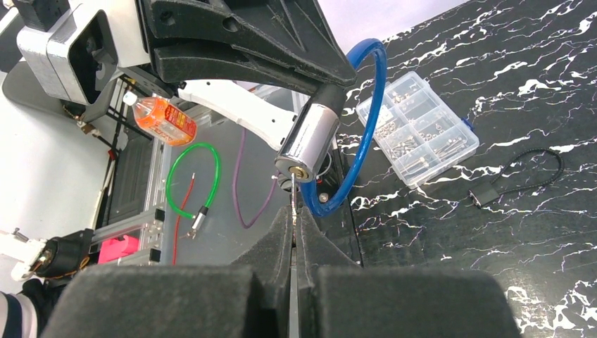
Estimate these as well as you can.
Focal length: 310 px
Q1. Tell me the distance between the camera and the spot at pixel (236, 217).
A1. 70.3 cm

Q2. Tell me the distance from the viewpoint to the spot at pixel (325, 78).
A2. 18.6 cm

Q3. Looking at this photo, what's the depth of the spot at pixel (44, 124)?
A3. 203.0 cm

